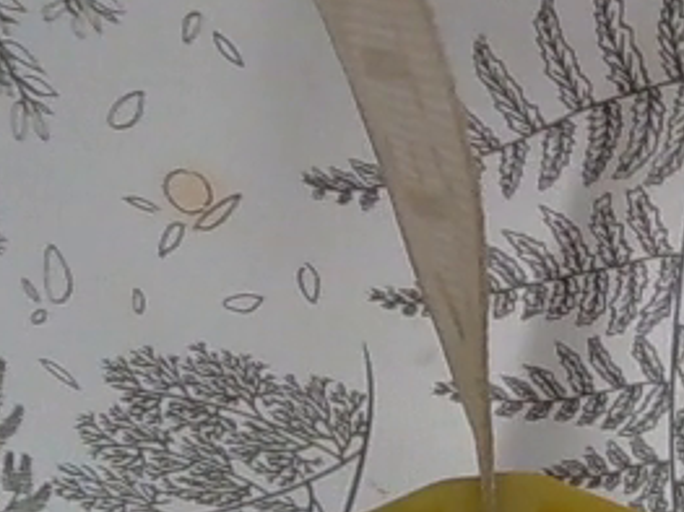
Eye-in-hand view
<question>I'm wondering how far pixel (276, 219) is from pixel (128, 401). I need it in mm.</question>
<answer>~51 millimeters</answer>
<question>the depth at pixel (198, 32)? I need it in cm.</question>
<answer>13 centimeters.</answer>
